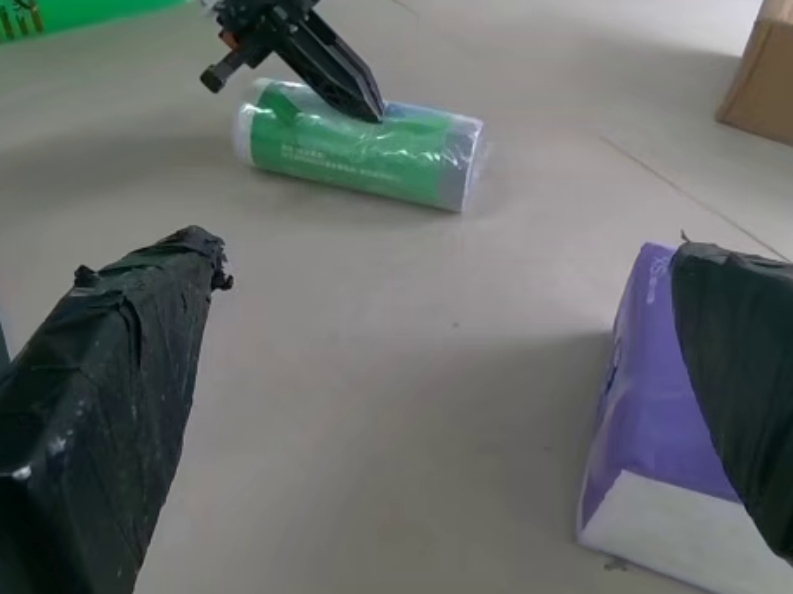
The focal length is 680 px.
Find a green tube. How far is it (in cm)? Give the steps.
Pixel: (418, 158)
Edge pixels: (238, 116), (477, 167)
Size in pixels = sqrt((477 - 238)^2 + (167 - 116)^2) = 244 px
Real size ≈ 13.8 cm
Depth = focal length * real size / size in pixels = 680 * 13.8 / 244 = 38.5 cm
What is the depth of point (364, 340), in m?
0.31
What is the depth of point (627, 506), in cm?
21.5
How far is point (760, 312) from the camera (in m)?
0.08
